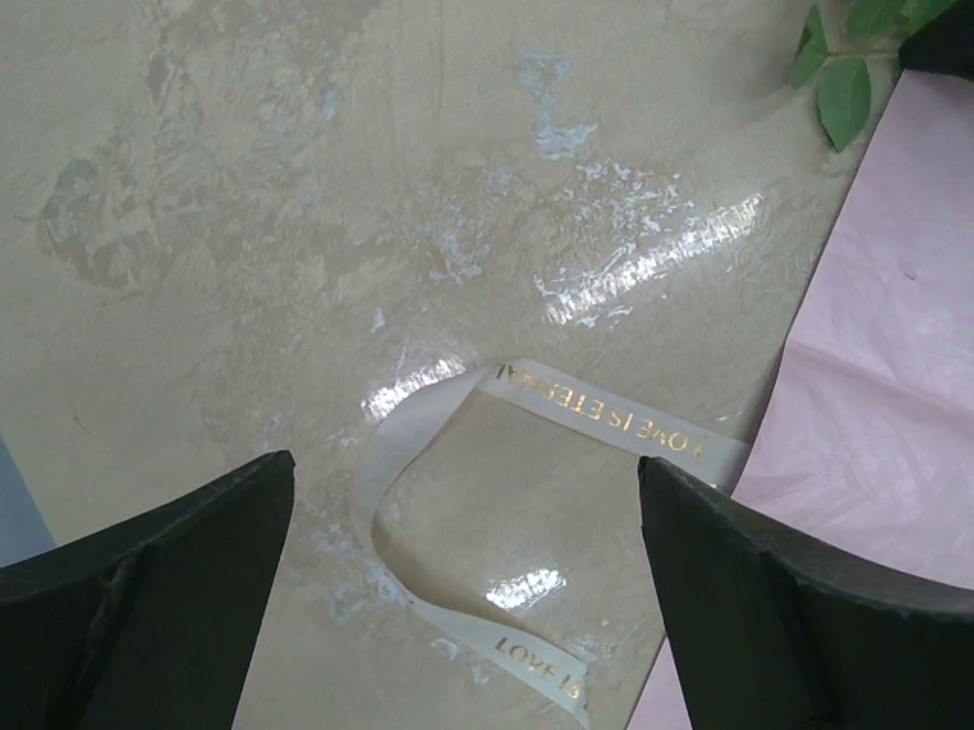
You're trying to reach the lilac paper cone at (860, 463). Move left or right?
Right

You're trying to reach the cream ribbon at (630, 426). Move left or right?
Right

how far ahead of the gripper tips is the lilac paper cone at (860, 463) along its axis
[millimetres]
81 mm

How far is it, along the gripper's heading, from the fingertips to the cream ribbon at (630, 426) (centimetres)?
10.0 cm

